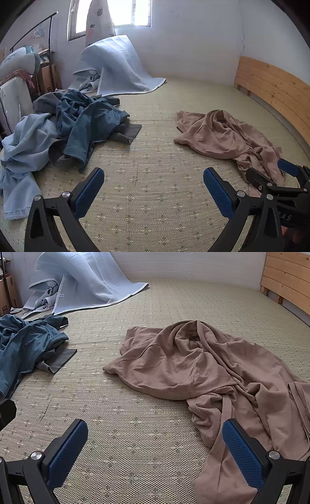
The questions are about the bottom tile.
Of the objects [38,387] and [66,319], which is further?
[66,319]

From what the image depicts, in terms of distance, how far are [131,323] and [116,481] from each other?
0.45 m

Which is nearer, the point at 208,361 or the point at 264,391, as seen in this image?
the point at 264,391

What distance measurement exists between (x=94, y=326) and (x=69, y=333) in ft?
0.29

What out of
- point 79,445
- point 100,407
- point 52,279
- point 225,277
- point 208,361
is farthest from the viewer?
point 225,277

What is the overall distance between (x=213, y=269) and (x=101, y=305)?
92.0 cm

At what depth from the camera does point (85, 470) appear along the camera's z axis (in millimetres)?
193

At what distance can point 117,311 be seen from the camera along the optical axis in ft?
1.91

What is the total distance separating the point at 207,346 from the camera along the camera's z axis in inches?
13.25

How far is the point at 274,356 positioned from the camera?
0.35 meters

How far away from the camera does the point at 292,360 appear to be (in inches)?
14.80

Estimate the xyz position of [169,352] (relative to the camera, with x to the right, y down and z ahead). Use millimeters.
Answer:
(32, -56, 355)

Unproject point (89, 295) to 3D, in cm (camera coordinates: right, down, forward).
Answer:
(-31.6, -39.1, 67.4)

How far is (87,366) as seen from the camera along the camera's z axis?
1.157 ft

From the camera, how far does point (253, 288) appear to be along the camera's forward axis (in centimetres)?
106.9

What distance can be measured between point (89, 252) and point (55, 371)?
76.0cm

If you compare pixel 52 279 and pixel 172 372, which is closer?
pixel 172 372

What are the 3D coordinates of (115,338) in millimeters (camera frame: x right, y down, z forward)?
(-108, -109, 438)

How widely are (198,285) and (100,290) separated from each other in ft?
2.12

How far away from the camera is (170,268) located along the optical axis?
1002 millimetres

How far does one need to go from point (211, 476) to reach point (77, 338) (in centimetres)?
47.2

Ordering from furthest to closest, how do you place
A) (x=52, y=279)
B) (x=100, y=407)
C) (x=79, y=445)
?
(x=52, y=279), (x=100, y=407), (x=79, y=445)

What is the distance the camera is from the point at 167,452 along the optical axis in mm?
219
